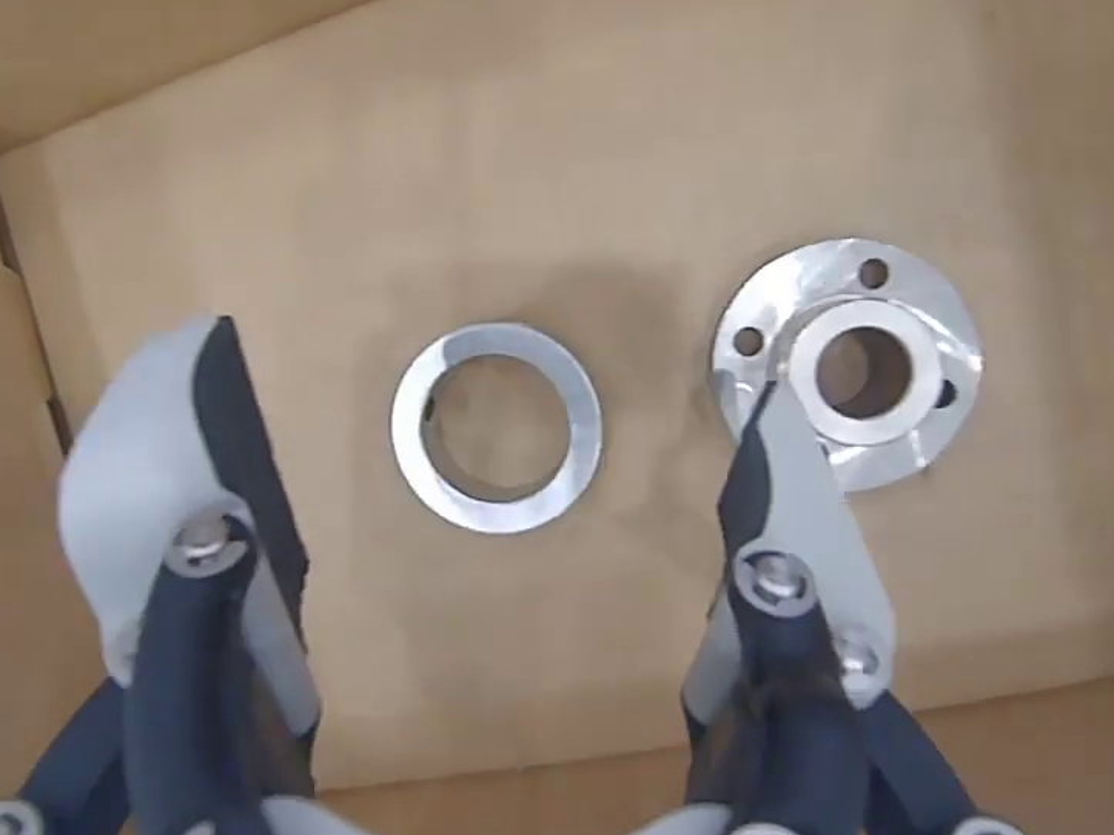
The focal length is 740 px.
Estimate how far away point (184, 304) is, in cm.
20.0
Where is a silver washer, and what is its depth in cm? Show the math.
Position in the image: (466, 344)
Edge pixels: (392, 428), (600, 428)
Span in pixels = 600 - 392 = 208 px
Physical span ≈ 4.9 cm
Depth = focal length · physical span / span in pixels = 740 · 4.9 / 208 = 17.4 cm
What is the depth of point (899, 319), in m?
0.14
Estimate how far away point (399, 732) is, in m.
0.20
